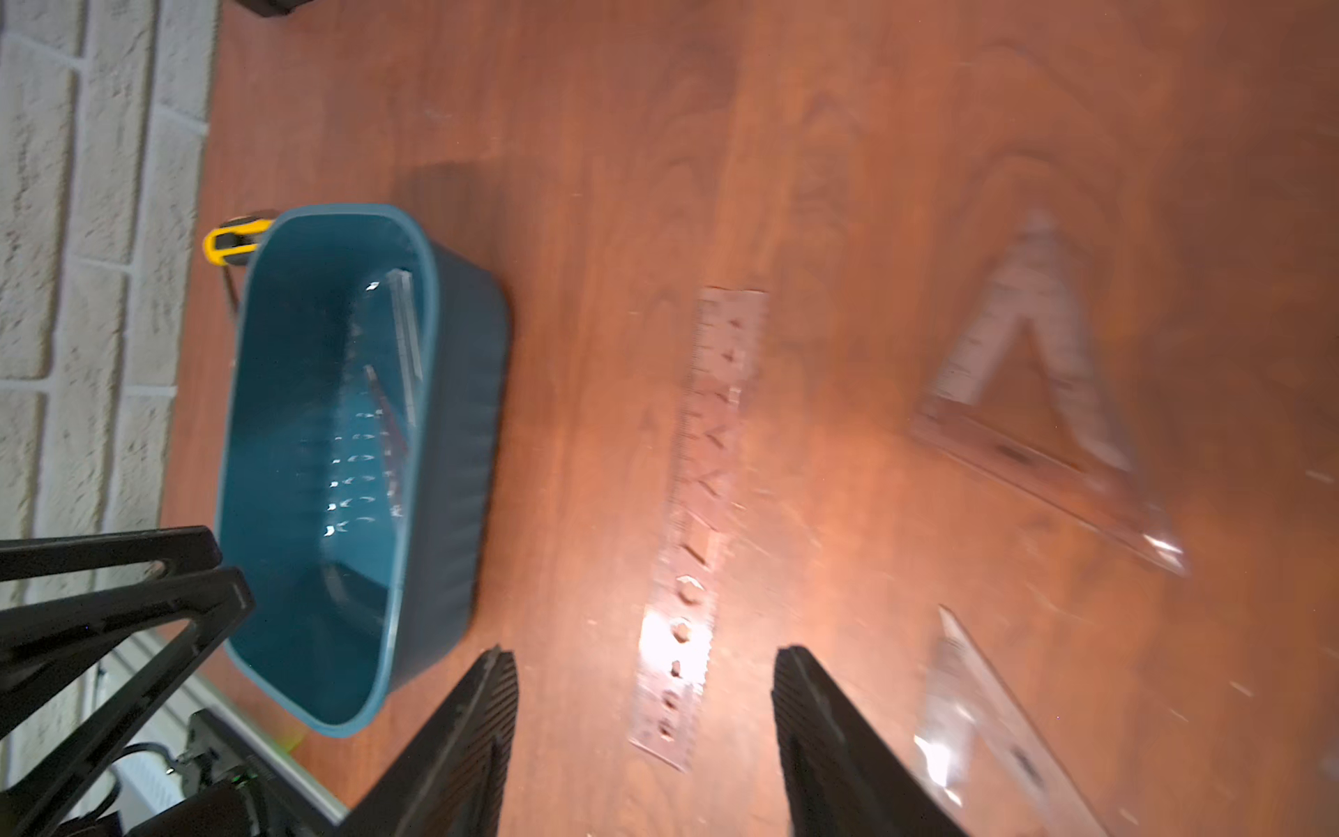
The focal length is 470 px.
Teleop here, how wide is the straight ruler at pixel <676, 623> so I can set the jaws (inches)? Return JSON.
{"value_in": 1.2}
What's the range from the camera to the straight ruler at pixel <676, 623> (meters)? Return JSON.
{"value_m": 0.221}
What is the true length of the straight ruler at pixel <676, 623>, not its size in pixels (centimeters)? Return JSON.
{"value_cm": 20.6}
